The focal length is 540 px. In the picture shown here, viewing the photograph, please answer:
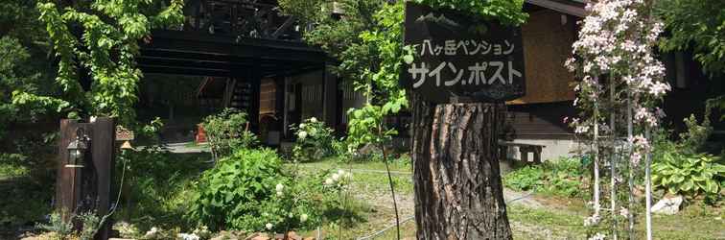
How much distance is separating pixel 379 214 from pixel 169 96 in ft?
125

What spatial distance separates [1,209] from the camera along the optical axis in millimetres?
7570

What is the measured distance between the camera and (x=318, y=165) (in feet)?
39.2

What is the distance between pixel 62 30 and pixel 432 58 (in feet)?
17.5

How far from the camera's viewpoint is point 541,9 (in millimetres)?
13164

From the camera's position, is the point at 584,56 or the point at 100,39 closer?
the point at 584,56

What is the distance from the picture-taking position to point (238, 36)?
528 inches

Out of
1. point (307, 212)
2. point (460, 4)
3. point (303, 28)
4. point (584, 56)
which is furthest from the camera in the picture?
point (303, 28)

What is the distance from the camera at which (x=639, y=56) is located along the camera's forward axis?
151 inches

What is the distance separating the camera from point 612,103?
3.97 metres

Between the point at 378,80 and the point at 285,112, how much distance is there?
60.7 feet

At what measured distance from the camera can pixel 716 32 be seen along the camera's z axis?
7.36 m

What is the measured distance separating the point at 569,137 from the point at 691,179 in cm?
424

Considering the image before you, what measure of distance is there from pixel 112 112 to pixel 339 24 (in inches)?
296

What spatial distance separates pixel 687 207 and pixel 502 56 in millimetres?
6277

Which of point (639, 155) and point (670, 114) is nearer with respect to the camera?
point (639, 155)

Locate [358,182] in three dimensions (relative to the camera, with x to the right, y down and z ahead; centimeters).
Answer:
(-7, 108, 926)

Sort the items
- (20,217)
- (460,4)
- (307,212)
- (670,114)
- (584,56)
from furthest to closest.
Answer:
(670,114) → (20,217) → (307,212) → (584,56) → (460,4)

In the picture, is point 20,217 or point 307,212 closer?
point 307,212

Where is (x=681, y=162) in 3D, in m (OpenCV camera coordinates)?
(5.04, 0.67, 8.48)

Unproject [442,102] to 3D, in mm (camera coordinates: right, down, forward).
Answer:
(487, -108, 3260)

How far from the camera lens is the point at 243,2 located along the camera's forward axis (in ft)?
44.9

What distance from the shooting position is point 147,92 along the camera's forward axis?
4250cm
